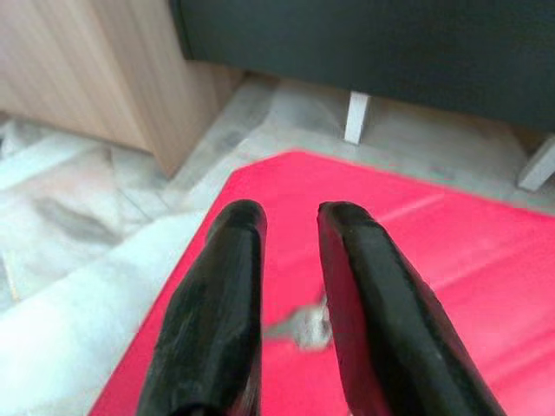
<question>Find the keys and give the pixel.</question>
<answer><304, 327></answer>
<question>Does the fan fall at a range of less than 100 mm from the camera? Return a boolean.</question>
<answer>Not found.</answer>
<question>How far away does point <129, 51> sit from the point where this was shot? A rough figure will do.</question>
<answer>599 mm.</answer>
